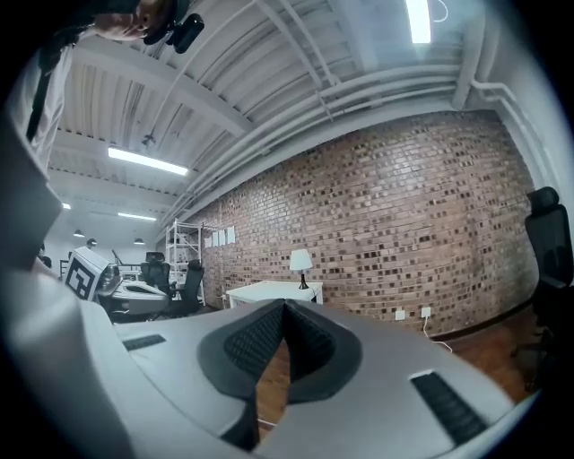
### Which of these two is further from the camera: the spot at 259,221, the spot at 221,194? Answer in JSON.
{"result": "spot at 221,194"}

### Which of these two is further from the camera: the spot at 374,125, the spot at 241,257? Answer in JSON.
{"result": "spot at 241,257"}

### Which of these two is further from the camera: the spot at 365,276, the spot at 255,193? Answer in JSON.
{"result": "spot at 255,193"}

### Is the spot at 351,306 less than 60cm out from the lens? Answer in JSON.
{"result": false}

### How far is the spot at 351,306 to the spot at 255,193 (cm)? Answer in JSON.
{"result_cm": 184}

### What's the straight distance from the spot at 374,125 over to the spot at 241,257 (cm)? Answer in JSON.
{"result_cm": 241}

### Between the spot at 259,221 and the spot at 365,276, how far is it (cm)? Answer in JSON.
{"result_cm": 141}

